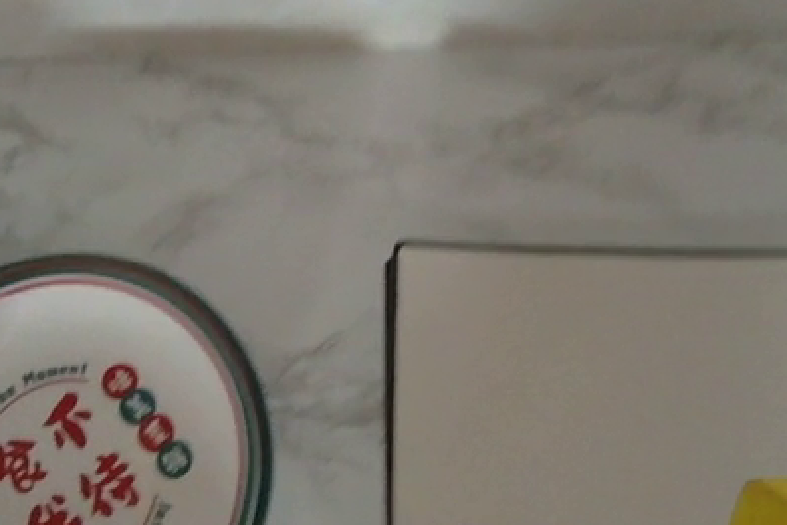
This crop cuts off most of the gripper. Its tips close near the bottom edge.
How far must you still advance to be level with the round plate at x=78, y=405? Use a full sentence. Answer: Looking down the gripper's axis, the fingertips are behind the round plate at x=78, y=405 by 20.1cm.
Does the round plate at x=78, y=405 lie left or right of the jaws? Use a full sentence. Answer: The side of the gripper that the round plate at x=78, y=405 is on is the left.
